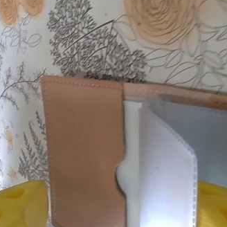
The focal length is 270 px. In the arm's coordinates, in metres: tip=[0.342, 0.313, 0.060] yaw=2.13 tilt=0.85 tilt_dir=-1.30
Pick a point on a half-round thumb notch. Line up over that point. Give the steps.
Half-round thumb notch: pixel (121, 176)
Going straight down, the gripper lands at: (182, 151)
Error right in the image ≈ -0.031 m
Error up in the image ≈ -0.022 m
Image right, in the arm's axes = (cos(yaw), sin(yaw)) = (cos(2.13), sin(2.13)) = (-0.531, 0.848)
Image up, in the arm's axes = (-sin(yaw), cos(yaw)) = (-0.848, -0.531)
Move = error right · image right + error up · image up = -0.031 · (-0.531, 0.848) + (-0.022) · (-0.848, -0.531) = (0.035, -0.015) m
Goal = tip + move = (0.342, 0.313) + (0.035, -0.015) = (0.377, 0.298) m
Length of the move = √(0.035² + (-0.015)²) = 0.038 m
Lined up to begin with (within 0.02 m)? 0.038 ≥ 0.02, so no
